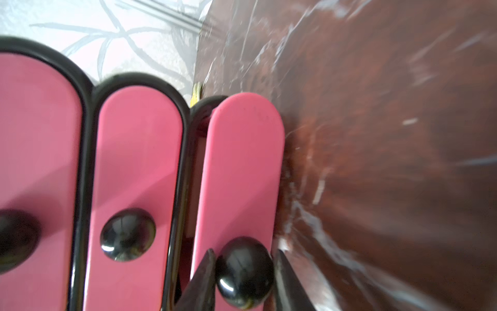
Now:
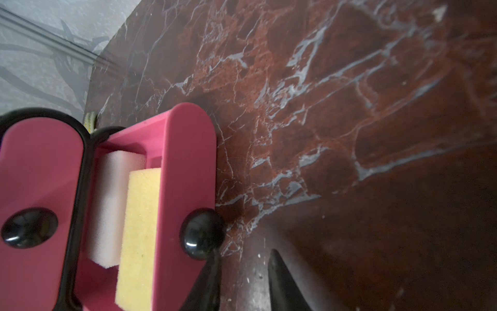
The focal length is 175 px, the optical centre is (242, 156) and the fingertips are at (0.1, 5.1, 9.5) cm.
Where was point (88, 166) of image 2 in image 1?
[187, 152]
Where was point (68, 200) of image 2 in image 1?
[167, 198]
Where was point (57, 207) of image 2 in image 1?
[155, 208]
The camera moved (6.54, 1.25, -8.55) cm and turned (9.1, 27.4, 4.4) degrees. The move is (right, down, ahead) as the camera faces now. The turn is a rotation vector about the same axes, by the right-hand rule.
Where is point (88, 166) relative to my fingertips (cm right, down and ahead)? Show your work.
Match in image 1: (187, 152)
Lens distortion: small
Corrected for the turn = (187, 152) rotated by (-9.1, -27.4, -4.4) degrees = (67, 194)
Parallax in y = 194 - 166 = 28 px
Pixels from centre = 194 - 156 = 38 px
Depth = (focal length × move down - pixels from centre × move ahead) / parallax = (175 × 1.25 - 38 × (-8.55)) / 28 = (218.75 - (-324.9)) / 28 = 543.65 / 28 = 19.4 cm
Right of the camera ≈ -17.2 cm
Down from the camera ≈ 1.0 cm
From the fingertips = (right, down, depth) - fingertips = (-17.2, 1.0, 19.4) - (0.1, 5.1, 9.5) = (-17.3, -4.1, 9.9) cm
Would closing now pinch that exact spot? no
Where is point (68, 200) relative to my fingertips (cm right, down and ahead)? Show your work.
Match in image 1: (167, 198)
Lens distortion: small
Corrected for the turn = (167, 198) rotated by (-9.1, -27.4, -4.4) degrees = (24, 271)
Parallax in y = 271 - 200 = 71 px
Pixels from centre = 271 - 156 = 115 px
Depth = (focal length × move down - pixels from centre × move ahead) / parallax = (175 × 1.25 - 115 × (-8.55)) / 71 = (218.75 - (-983.25)) / 71 = 1202 / 71 = 16.9 cm
Right of the camera ≈ -17.0 cm
Down from the camera ≈ 3.9 cm
From the fingertips = (right, down, depth) - fingertips = (-17.0, 3.9, 16.9) - (0.1, 5.1, 9.5) = (-17.1, -1.2, 7.4) cm
Would closing now pinch that exact spot? no
